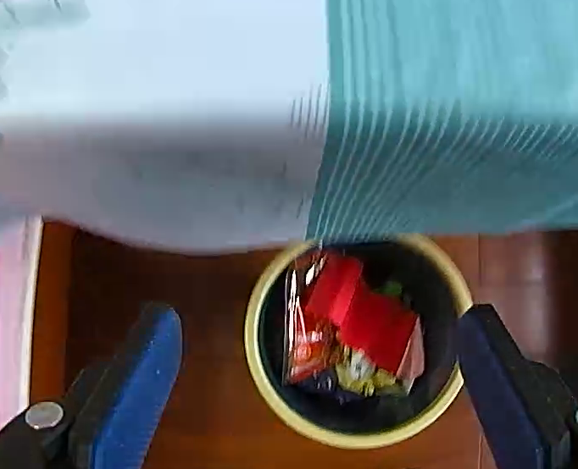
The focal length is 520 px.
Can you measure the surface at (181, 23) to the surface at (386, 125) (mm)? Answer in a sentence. It comes to 66 mm.
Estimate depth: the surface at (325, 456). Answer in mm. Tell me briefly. Somewhere near 737 mm.
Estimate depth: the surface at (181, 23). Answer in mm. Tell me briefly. Close to 139 mm.
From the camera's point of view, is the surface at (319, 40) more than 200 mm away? no
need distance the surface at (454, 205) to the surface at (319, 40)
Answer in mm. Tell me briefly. Best guess: 93 mm.
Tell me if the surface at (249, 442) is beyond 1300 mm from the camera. no
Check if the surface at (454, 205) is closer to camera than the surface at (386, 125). no
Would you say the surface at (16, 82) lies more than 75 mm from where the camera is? yes
